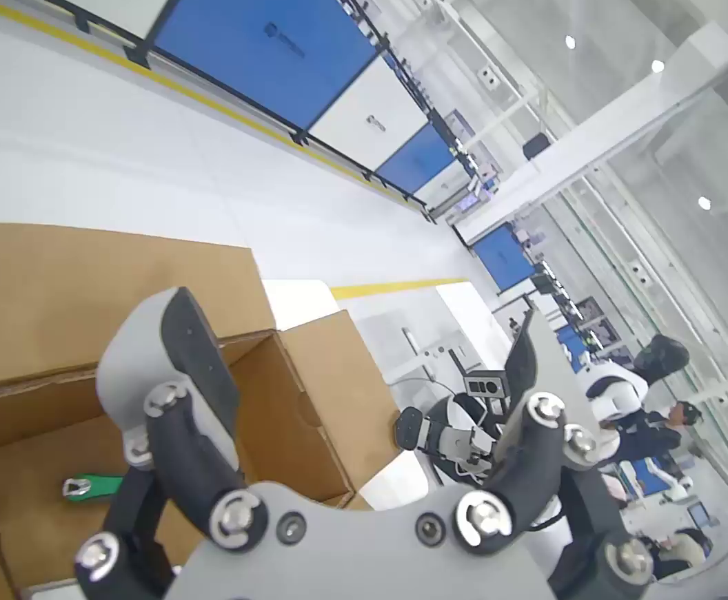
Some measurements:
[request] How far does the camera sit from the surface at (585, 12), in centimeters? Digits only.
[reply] 411
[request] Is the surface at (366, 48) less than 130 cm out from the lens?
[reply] nope
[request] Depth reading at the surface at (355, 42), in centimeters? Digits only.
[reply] 236
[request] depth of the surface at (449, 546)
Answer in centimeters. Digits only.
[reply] 5
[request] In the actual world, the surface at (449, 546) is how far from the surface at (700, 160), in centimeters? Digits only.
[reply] 634
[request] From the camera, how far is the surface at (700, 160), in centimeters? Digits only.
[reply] 409
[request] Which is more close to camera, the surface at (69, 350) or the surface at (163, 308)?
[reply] surface at (163, 308)
